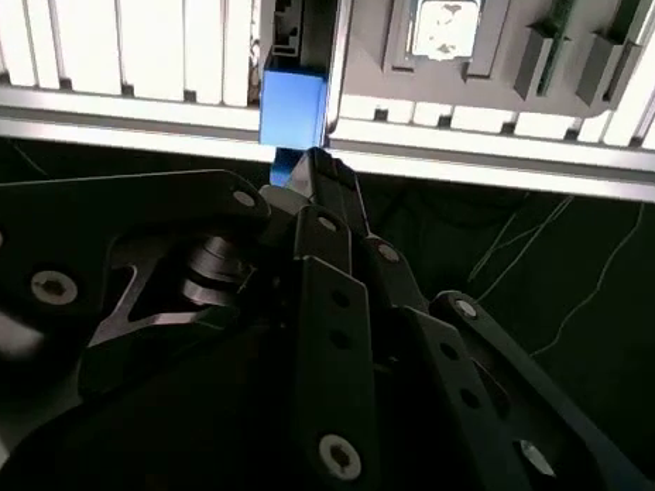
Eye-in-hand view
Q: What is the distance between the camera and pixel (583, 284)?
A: ~59.0 in.
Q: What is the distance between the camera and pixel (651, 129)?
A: ~13.9 in.
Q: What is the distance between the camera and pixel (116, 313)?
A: ~3.7 in.
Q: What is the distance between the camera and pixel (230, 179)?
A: ~4.7 in.
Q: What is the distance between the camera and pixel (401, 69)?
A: ~12.3 in.
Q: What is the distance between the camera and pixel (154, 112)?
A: ~13.6 in.
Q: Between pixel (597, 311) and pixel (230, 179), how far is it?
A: ~64.0 in.
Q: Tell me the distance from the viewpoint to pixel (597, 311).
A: ~61.2 in.
